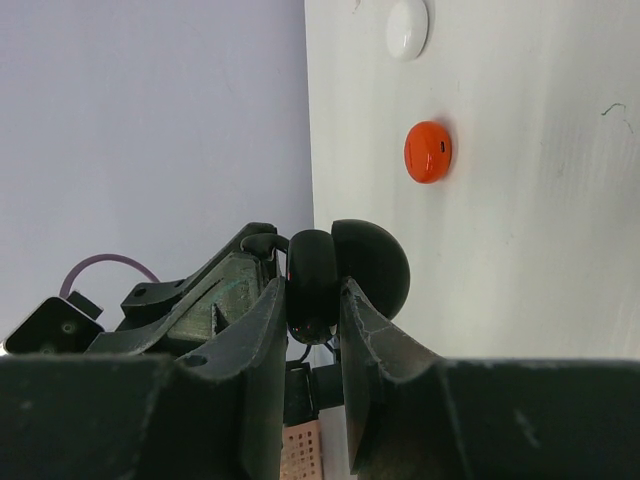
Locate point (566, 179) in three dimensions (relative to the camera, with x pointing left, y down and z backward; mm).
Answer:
(-127, -32, -199)

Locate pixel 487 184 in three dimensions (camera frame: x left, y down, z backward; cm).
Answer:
(-11.2, -3.8, -26.0)

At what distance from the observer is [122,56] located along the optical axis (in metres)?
0.671

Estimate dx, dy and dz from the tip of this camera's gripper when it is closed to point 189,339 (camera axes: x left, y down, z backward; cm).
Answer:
(6.0, 3.0, -3.5)

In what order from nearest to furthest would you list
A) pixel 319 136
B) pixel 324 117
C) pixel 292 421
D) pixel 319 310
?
pixel 319 310
pixel 292 421
pixel 324 117
pixel 319 136

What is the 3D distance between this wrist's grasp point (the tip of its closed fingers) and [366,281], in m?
0.020

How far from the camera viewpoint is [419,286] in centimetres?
37.2

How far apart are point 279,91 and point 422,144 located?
1.708 feet

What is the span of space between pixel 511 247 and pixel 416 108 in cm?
15.8

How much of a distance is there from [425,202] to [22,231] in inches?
29.07

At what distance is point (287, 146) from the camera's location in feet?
2.563

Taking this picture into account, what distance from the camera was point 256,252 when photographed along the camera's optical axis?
166 mm

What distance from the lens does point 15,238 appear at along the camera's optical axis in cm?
71.1

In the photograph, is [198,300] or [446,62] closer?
[198,300]

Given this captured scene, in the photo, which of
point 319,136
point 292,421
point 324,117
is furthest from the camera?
point 319,136

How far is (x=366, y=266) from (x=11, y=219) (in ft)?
2.617

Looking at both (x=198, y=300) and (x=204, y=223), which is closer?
(x=198, y=300)

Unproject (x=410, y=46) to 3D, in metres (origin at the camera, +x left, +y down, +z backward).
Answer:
(-0.073, -0.157, -0.312)

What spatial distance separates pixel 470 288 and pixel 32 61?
76.3cm

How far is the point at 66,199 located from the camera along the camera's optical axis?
0.714m

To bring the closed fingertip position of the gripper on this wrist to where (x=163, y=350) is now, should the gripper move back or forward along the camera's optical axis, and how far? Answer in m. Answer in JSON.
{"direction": "forward", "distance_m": 0.037}

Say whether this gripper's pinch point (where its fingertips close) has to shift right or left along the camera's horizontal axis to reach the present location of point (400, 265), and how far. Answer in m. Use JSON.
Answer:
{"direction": "right", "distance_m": 0.034}

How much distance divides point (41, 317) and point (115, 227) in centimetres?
57.6

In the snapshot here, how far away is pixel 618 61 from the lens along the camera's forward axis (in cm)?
16.6

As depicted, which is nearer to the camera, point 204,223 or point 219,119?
point 219,119

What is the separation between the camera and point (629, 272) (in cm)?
17.2

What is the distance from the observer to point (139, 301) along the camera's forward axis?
227mm
